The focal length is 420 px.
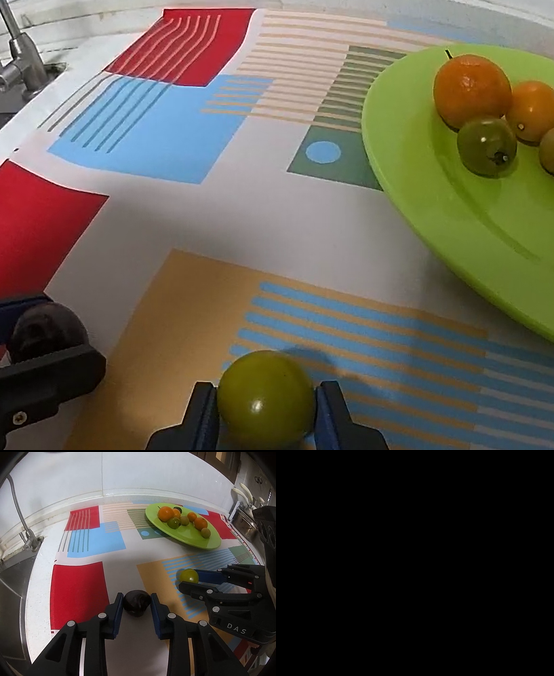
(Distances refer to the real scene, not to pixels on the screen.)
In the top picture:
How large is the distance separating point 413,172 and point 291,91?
10.5 centimetres

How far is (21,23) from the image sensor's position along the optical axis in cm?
38.1

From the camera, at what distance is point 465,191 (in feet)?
0.553

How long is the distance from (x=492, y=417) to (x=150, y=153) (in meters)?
0.198

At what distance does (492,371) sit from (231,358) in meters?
0.090

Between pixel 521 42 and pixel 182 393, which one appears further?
pixel 521 42

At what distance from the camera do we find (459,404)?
0.380 feet

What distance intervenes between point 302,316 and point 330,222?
0.045 m

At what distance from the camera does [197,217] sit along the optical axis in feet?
0.588

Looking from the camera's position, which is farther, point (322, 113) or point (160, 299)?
point (322, 113)

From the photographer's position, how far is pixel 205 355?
0.445ft

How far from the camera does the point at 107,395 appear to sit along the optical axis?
128mm

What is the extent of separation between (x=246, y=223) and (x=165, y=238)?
1.37 inches

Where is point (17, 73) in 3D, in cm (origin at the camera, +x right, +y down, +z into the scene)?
(-22.7, -14.3, 30.3)

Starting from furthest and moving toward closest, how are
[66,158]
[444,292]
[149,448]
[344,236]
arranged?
[66,158], [344,236], [444,292], [149,448]

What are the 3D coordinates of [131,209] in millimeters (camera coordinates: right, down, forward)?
(-68, -9, 187)

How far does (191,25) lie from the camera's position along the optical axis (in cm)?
30.2

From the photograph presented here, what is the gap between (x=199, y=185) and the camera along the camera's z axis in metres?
0.192

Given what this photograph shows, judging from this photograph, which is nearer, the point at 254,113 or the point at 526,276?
the point at 526,276

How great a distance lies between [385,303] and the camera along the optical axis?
143 millimetres

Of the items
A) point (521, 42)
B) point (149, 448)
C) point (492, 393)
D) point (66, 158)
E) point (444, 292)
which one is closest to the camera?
point (149, 448)

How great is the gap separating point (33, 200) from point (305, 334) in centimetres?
16.0

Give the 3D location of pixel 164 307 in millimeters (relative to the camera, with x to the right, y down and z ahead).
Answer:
(-42, 30, 150)
